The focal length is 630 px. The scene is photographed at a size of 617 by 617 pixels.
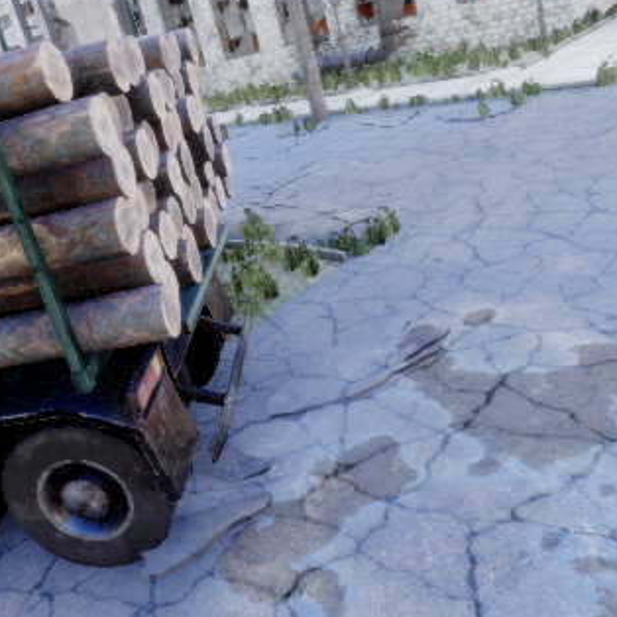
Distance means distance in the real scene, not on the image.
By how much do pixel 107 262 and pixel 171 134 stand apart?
4.48ft

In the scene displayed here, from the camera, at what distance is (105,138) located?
317cm

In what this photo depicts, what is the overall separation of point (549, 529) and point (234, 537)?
209cm

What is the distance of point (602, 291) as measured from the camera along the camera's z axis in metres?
6.77

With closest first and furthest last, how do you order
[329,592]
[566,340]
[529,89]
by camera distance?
1. [329,592]
2. [566,340]
3. [529,89]

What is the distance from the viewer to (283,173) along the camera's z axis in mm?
13980

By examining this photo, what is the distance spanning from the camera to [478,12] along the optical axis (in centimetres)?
2287

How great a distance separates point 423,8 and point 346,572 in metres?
24.1

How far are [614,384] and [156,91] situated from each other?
166 inches

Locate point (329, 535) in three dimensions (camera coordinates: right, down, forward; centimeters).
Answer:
(9, 153, 470)

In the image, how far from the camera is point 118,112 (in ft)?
12.3

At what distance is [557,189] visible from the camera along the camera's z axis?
9458 mm

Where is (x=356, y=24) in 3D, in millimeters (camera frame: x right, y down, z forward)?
(1981, -12250, 26133)

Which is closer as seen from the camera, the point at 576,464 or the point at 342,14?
the point at 576,464

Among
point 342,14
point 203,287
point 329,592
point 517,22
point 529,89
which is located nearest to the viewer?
point 329,592

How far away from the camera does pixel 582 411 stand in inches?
209

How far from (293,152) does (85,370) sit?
13.1 metres

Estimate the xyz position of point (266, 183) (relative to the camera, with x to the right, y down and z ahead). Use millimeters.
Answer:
(-984, -2800, 13587)

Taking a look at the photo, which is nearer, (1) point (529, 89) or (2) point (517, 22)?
(1) point (529, 89)

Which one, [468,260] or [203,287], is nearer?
[203,287]

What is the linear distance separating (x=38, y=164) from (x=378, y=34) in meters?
25.4

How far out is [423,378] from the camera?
20.0 ft

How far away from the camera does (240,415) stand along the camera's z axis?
617 cm
